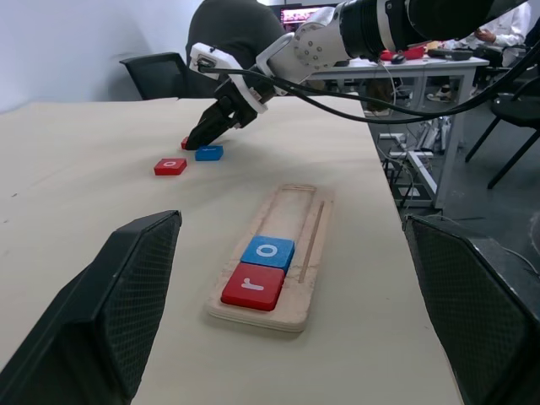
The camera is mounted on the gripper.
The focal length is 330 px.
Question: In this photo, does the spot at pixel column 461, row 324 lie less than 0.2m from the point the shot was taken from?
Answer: Yes.

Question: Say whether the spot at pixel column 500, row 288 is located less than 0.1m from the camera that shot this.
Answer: Yes.

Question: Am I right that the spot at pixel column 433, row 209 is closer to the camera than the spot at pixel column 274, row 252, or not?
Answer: No.

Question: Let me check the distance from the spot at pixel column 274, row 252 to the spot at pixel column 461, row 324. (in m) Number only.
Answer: 0.168

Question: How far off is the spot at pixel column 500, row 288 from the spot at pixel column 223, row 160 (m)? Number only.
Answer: 0.394

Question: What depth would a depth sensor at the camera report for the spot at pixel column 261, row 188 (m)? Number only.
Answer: 0.359

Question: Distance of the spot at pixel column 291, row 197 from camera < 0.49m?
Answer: Yes.

